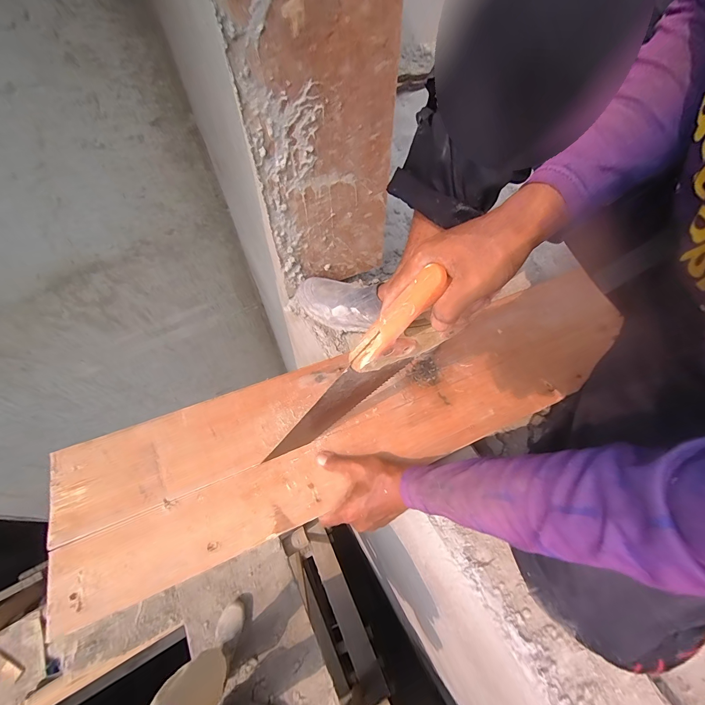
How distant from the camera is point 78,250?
717 millimetres

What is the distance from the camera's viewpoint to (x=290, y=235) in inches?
21.00

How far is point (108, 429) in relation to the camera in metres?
1.171

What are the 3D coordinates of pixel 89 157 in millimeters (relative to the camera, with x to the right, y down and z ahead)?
(-481, -357, 610)

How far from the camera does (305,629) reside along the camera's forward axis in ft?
4.367

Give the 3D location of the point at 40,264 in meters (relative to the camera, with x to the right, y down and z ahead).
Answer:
(-0.654, -0.185, 0.699)

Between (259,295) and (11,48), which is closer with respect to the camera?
(11,48)

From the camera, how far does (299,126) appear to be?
1.346ft

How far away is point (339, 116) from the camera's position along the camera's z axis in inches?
16.46

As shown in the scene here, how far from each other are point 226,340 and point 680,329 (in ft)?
3.779

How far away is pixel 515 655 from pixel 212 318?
1053mm

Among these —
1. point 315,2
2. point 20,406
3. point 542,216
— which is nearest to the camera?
point 542,216

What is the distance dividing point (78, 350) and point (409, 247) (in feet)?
3.054

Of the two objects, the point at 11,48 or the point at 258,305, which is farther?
the point at 258,305

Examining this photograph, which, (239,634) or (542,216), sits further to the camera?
(239,634)

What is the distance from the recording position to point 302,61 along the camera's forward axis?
1.178ft

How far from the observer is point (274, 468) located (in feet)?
1.490

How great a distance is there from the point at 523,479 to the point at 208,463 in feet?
1.270

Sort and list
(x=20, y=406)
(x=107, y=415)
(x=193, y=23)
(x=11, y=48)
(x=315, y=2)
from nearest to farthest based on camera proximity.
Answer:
(x=315, y=2), (x=11, y=48), (x=193, y=23), (x=20, y=406), (x=107, y=415)

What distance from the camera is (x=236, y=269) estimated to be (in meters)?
0.977

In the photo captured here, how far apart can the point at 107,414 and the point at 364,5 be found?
1300 mm

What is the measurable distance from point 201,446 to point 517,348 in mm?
536

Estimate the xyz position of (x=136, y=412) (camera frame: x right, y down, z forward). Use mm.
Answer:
(-785, 218, 1211)
